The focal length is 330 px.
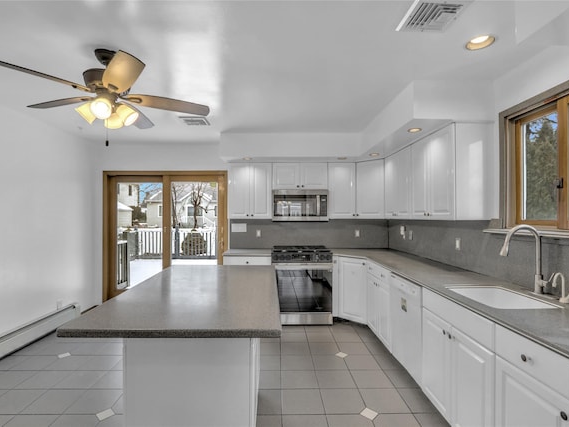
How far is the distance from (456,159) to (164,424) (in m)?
2.71

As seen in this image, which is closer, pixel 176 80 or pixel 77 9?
pixel 77 9

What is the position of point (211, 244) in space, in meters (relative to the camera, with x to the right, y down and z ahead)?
(-1.14, 0.48, 5.18)

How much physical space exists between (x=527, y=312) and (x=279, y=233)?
3.52 metres

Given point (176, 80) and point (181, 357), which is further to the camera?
point (176, 80)

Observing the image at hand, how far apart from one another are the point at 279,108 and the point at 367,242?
8.29ft

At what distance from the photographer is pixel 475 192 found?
2.71 m

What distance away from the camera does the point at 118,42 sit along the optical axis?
81.6 inches

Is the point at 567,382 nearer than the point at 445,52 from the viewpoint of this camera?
Yes

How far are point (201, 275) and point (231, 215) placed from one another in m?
2.09

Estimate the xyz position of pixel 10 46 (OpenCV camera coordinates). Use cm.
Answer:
(-175, -107, 214)

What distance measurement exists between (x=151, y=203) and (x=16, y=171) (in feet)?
6.06

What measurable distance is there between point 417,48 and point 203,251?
409 centimetres

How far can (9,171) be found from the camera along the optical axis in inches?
135

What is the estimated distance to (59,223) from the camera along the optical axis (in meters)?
4.21

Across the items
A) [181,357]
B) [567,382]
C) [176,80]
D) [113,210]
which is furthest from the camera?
[113,210]

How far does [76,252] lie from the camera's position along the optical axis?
4.55 m

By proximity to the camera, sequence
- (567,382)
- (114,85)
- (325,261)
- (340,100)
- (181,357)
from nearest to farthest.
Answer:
(567,382), (181,357), (114,85), (340,100), (325,261)

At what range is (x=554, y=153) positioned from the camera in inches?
87.6

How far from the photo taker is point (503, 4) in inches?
65.5

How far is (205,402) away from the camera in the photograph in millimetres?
1570

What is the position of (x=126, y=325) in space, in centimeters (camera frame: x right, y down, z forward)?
(-67, 48, 142)

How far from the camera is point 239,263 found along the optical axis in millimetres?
4344
